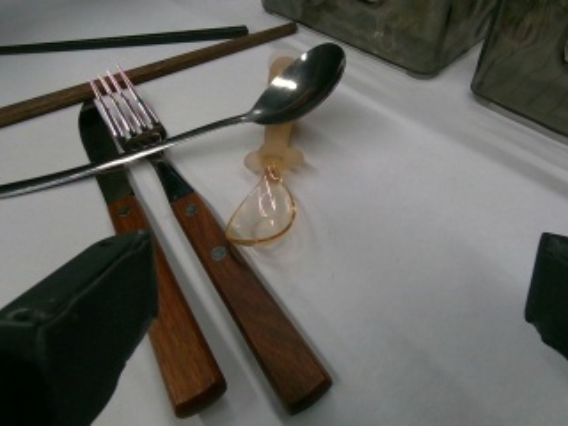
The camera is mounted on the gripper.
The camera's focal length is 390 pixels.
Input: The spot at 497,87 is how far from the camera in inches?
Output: 7.1
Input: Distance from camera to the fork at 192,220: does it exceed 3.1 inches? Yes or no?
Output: yes
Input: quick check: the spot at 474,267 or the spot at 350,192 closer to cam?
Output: spot at 474,267
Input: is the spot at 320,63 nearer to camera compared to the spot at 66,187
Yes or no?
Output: yes
